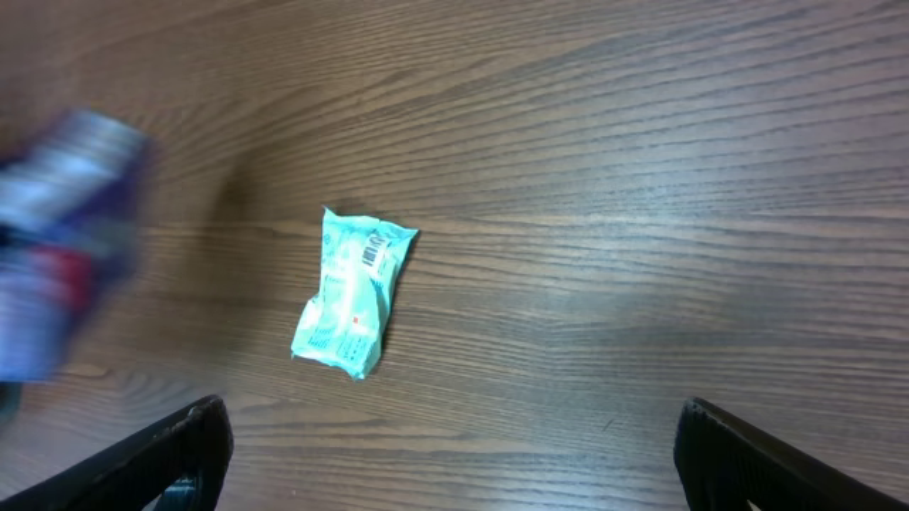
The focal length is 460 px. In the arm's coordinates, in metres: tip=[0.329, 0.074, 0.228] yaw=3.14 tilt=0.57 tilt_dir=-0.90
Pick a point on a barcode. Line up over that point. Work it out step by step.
Barcode: pixel (374, 243)
Where the gripper would land: (581, 306)
Gap right in the image ≈ -0.152 m
Gap up in the image ≈ 0.043 m
Image right, in the arm's axes = (cos(yaw), sin(yaw)) = (cos(3.14), sin(3.14)) = (-1.000, 0.002)
Image up, in the arm's axes = (-sin(yaw), cos(yaw)) = (-0.002, -1.000)
Move = gap right × image right + gap up × image up = -0.152 × (-1.000, 0.002) + 0.043 × (-0.002, -1.000) = (0.152, -0.043) m
Goal = tip + move = (0.329, 0.074) + (0.152, -0.043) = (0.481, 0.031) m
Length of the move = √(0.152² + (-0.043)²) = 0.158 m
Lined up already (within 0.02 m)? 0.158 ≥ 0.02, so no
